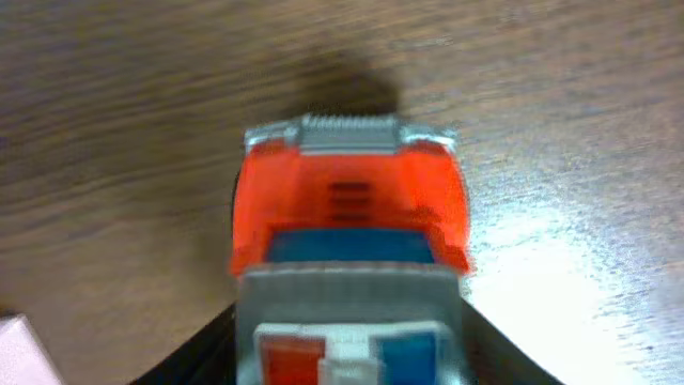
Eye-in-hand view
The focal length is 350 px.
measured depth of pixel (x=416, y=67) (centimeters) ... 10.6
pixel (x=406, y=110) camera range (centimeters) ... 11.0
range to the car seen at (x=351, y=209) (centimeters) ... 7.6
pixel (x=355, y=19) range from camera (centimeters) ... 10.2
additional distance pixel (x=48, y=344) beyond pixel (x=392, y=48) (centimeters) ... 3.6
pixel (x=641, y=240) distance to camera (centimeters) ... 12.6
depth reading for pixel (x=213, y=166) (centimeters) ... 11.6
